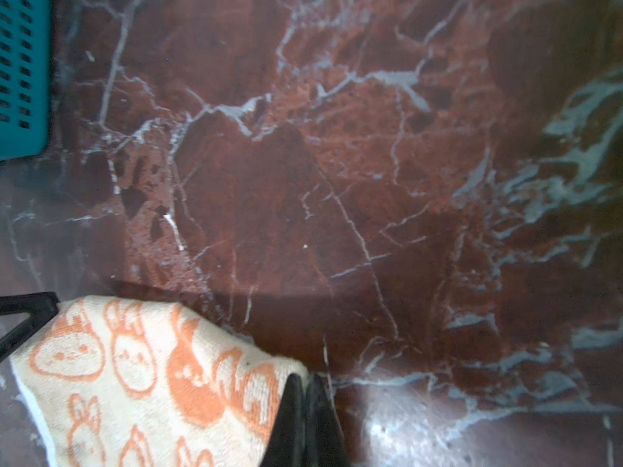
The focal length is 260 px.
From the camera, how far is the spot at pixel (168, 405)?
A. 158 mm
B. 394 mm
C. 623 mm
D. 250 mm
A
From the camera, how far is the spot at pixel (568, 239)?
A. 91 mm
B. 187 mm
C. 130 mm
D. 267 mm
A
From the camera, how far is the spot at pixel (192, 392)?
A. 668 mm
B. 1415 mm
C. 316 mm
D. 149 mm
D
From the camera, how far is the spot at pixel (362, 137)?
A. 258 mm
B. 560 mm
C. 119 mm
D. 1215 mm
C
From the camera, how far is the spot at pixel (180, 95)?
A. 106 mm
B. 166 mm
B
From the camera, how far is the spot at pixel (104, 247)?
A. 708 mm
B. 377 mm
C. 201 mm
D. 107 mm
C
